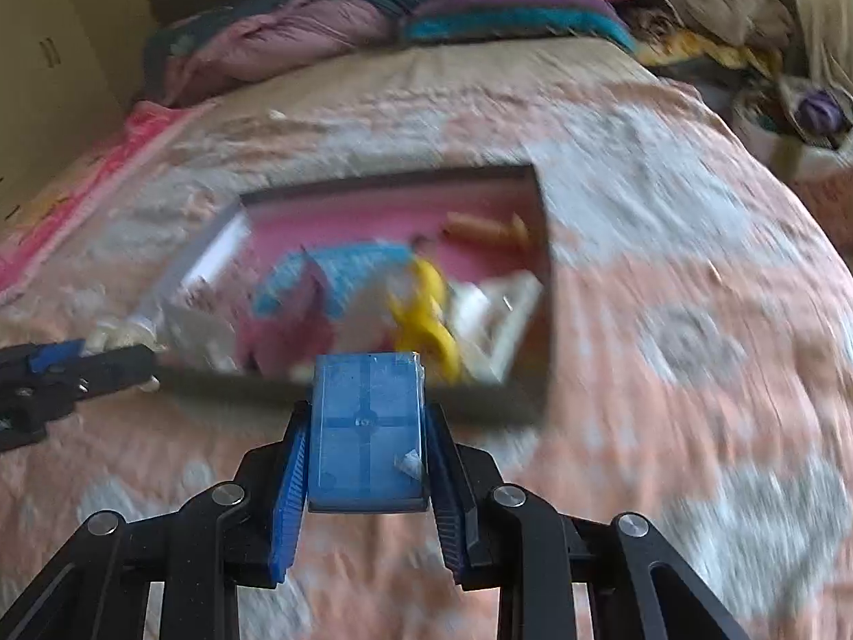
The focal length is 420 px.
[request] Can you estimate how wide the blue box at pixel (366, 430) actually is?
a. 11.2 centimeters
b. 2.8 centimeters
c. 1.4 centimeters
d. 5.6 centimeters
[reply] b
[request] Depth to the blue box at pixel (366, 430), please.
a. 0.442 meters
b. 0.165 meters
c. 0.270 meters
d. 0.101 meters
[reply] d
